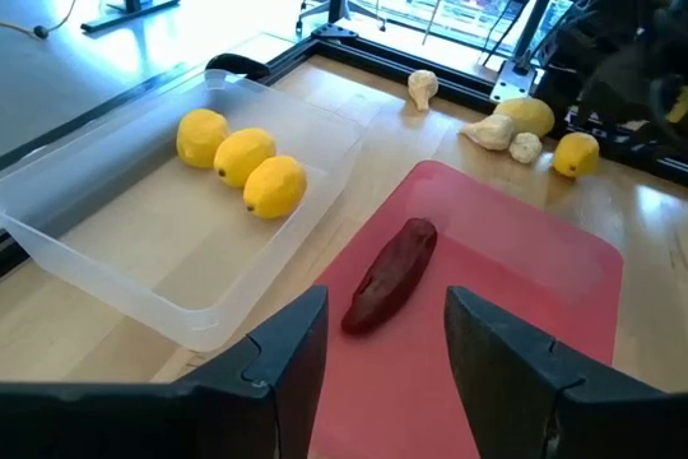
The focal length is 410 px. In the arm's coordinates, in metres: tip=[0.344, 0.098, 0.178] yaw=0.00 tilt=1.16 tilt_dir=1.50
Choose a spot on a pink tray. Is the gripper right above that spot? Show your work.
Pink tray: at (548, 273)
Where the gripper would land: below the picture
Offset right in the picture ≈ 0.200 m
Offset up in the picture ≈ 0.179 m
Picture right, in the arm's axes = (cos(yaw), sin(yaw)) = (cos(0.00), sin(0.00)) = (1.000, 0.000)
Picture up, in the arm's axes = (-sin(yaw), cos(yaw)) = (0.000, 1.000)
Move = offset right × picture right + offset up × picture up = 0.200 × (1.000, 0.000) + 0.179 × (0.000, 1.000) = (0.200, 0.179) m
New position = tip + move = (0.344, 0.098) + (0.200, 0.179) = (0.544, 0.277) m
Distance to move = √(0.200² + 0.179²) = 0.268 m
Lined up (within 0.02 m)? 0.268 ≥ 0.02, so no
